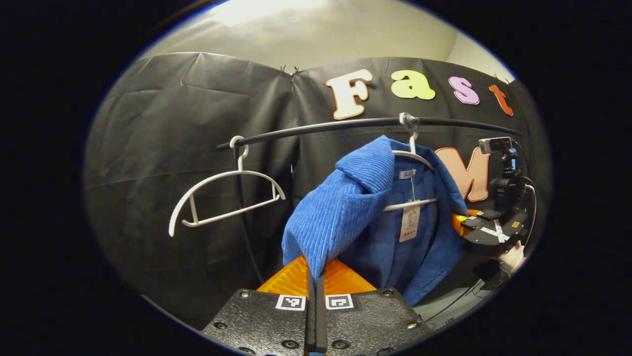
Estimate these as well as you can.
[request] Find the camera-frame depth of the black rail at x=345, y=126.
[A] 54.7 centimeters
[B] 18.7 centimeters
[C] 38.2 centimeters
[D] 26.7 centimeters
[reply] D
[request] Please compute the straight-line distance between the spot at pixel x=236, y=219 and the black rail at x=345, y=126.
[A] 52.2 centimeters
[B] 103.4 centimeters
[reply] A
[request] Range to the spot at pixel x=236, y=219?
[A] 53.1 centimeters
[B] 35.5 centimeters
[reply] A
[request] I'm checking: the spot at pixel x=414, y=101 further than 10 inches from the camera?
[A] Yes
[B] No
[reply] A
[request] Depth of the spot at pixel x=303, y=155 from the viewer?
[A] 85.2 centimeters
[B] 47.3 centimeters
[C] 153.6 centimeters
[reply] A
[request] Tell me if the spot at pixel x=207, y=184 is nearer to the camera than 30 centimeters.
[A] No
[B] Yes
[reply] A
